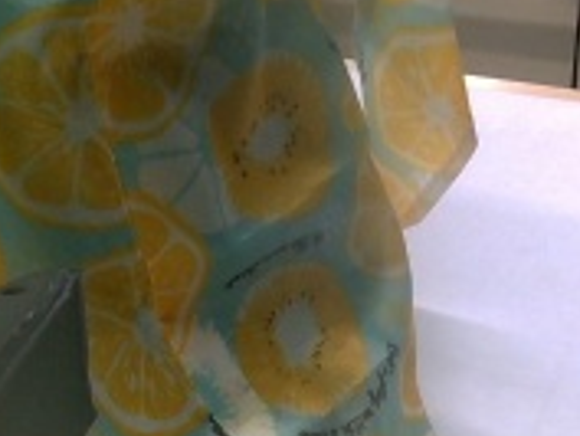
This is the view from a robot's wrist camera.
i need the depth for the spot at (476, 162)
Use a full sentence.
The z-distance from the camera to the spot at (476, 162) is 45.4 centimeters.
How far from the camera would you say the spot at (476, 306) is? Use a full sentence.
From the viewpoint of this photo, the spot at (476, 306) is 32.4 centimeters away.
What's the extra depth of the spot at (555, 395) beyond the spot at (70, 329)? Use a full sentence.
From the viewpoint, the spot at (555, 395) is farther than the spot at (70, 329) by approximately 18.1 centimeters.
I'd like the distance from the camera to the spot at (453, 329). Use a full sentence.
The spot at (453, 329) appears at a camera distance of 31.2 centimeters.
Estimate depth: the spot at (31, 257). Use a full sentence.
The image puts the spot at (31, 257) at a depth of 13.5 centimeters.
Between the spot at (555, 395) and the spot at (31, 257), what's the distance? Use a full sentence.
Taking depth into account, the spot at (555, 395) and the spot at (31, 257) are 21.3 centimeters apart.
